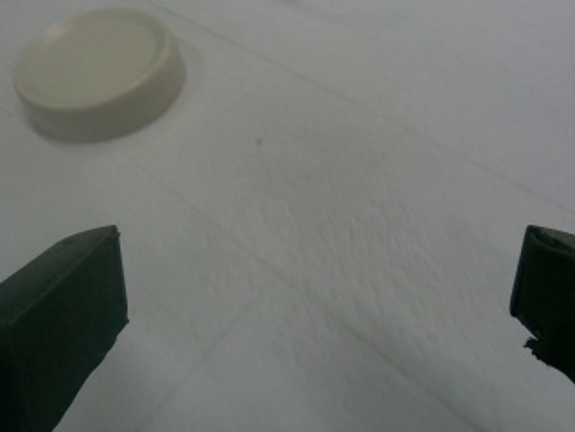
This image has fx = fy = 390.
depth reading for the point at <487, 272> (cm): 14.8
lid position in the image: <99, 74>
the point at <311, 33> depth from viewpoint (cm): 23.1
